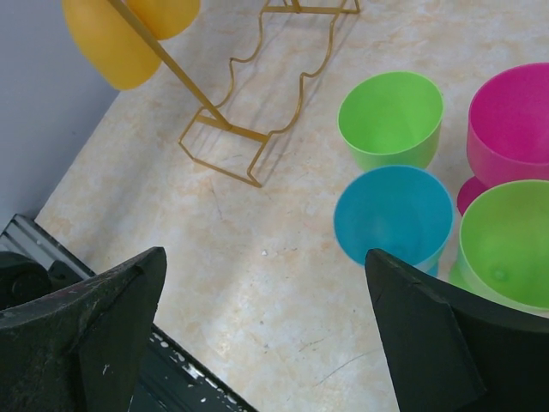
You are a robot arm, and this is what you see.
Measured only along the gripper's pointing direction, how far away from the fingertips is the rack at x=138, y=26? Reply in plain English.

292 mm or so.

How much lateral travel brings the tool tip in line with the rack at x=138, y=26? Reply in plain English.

It comes to 138 mm left.

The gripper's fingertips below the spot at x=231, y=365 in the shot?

No.

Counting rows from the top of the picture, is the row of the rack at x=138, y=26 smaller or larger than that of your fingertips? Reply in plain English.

The row number is smaller for the rack at x=138, y=26.

